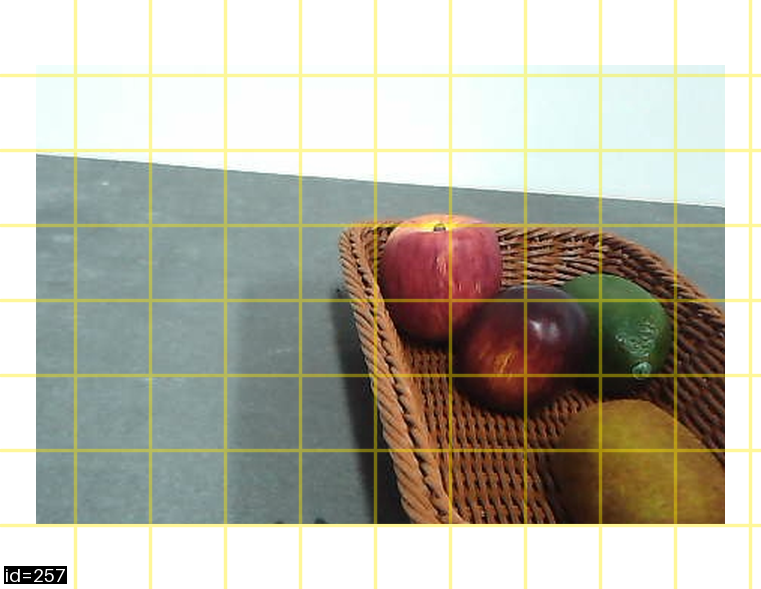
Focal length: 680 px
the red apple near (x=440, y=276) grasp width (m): 0.065
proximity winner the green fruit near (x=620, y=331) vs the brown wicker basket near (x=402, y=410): brown wicker basket
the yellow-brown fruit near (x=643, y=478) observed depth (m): 0.252
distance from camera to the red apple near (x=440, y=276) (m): 0.368
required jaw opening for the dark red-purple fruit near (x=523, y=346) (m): 0.068
